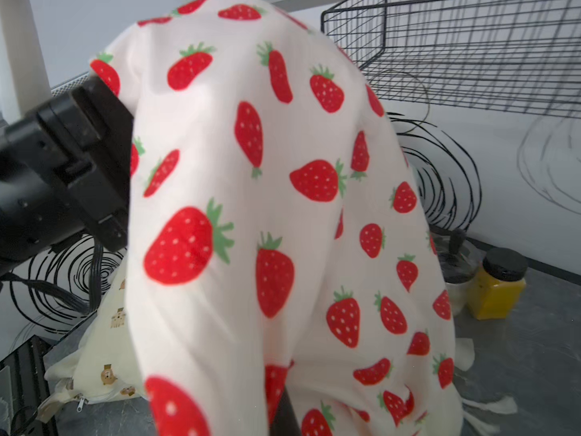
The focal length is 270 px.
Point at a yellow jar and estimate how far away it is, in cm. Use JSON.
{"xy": [499, 286], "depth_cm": 35.2}
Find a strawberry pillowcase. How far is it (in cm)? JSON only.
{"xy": [231, 145], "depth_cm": 7.2}
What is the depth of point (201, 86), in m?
0.077
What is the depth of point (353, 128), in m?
0.123
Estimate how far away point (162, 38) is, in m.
0.095
